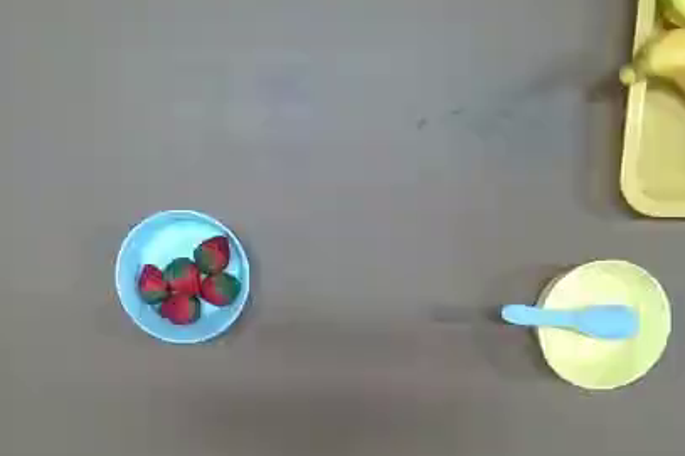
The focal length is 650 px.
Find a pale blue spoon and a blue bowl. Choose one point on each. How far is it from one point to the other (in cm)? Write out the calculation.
Pale blue spoon: at (569, 318), depth ~ 58.6 cm
Blue bowl: at (128, 251), depth ~ 58.5 cm
Offset across the image ~ 40.2 cm
Depth offset = 58.6 - 58.5 = 0.1 cm
Distance = sqrt(offset across the image**2 + depth offset**2) = sqrt(40.2**2 + 0.1**2) = 40.2 cm
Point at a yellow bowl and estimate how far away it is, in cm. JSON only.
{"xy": [620, 364], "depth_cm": 59.9}
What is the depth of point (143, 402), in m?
0.65
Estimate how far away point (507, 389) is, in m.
0.64
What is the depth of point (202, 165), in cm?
60.6
